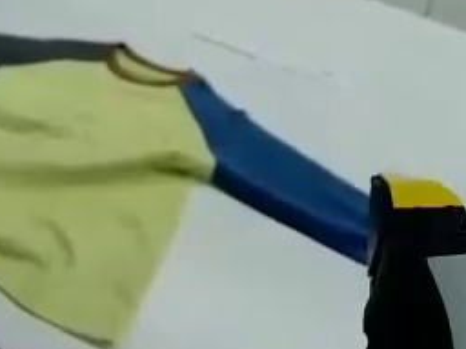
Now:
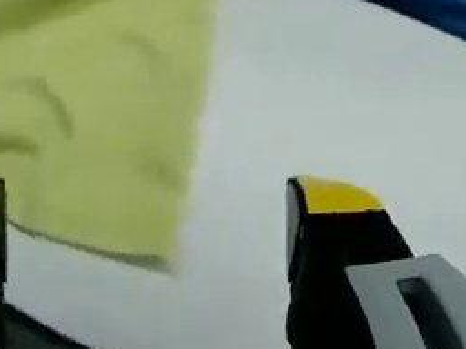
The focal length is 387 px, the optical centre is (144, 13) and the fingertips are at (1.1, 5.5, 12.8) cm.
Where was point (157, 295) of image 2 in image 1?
out of view
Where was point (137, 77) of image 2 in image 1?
[123, 241]
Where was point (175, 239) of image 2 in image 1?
[122, 334]
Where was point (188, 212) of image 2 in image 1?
[134, 322]
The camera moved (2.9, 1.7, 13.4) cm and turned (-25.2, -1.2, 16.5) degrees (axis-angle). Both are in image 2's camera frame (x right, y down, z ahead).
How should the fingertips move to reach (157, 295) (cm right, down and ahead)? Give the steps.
Same point in image 1: out of view, so can't triangulate
Estimated depth: about 14.1 cm
Right of the camera: about 0.6 cm
Down from the camera: about 12.8 cm
From the fingertips = (right, down, depth) - fingertips = (0.6, 12.8, 14.1) - (1.1, 5.5, 12.8) = (-0.5, 7.3, 1.3) cm
Would closing now pinch that exact spot? no
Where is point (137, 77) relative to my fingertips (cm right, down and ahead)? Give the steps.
Same point in image 1: (123, 241)
Lens distortion: too large to triangulate
Estimated depth: about 21.8 cm
Right of the camera = (x - centre x) * depth / focal length = (137 - 144) * 21.8 / 387 = -0.4 cm
Down from the camera = (y - centre y) * depth / focal length = (77 - 13) * 21.8 / 387 = 3.6 cm
From the fingertips = (right, down, depth) - fingertips = (-0.4, 3.6, 21.8) - (1.1, 5.5, 12.8) = (-1.5, -1.9, 9.0) cm
Would closing now pinch that exact spot? no
